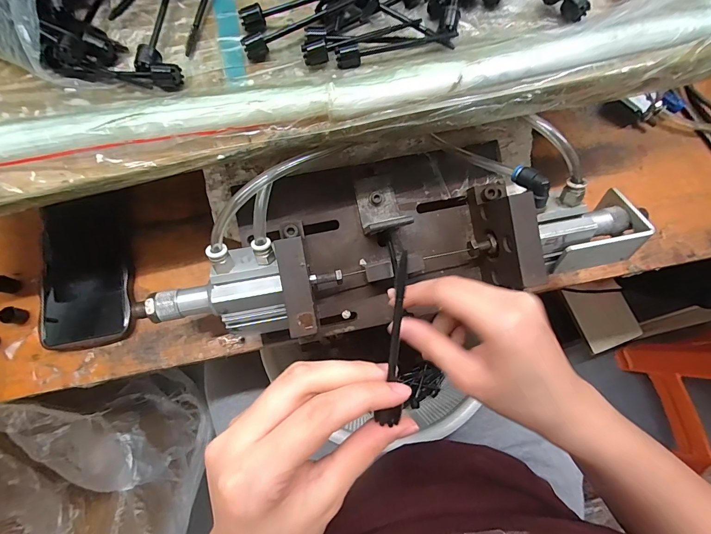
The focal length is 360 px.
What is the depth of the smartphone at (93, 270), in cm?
33.8
